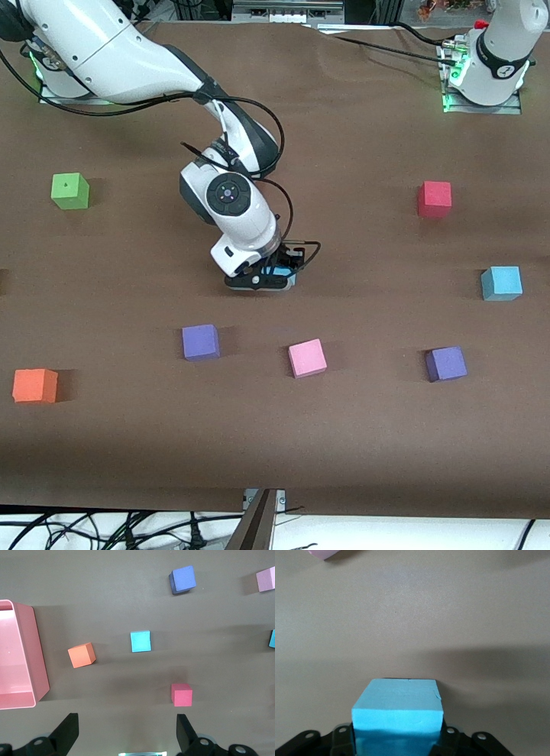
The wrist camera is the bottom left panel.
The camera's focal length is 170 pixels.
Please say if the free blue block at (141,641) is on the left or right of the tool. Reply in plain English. To reach the free blue block at (141,641), the hand has to go right.
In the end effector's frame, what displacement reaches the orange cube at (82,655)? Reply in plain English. In the end effector's own frame, reaching the orange cube at (82,655) takes a move of 16.7 centimeters left, 2.9 centimeters up and 35.8 centimeters forward.
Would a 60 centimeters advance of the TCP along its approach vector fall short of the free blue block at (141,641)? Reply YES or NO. NO
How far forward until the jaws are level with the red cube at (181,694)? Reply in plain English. In the gripper's forward direction, the gap from the tips to the red cube at (181,694) measures 37.8 centimeters.
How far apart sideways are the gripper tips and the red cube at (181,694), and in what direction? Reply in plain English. The lateral shift required before the jaws line up with the red cube at (181,694) is 15.1 centimeters right.
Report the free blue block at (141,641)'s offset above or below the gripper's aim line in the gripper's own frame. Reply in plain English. Looking through the wrist camera, the vertical separation between the gripper's forward line and the free blue block at (141,641) is 7.3 centimeters up.
